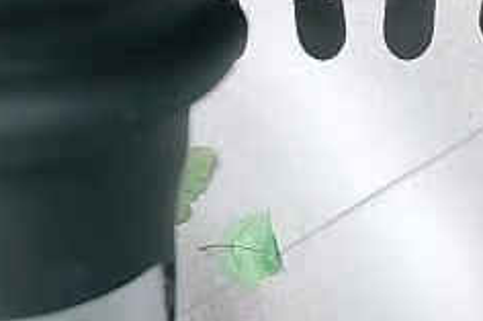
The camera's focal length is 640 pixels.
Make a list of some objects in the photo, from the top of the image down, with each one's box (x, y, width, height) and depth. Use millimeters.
1. green leaf: [176, 145, 41, 80], 702 mm
2. green leaf: [203, 211, 81, 77], 670 mm

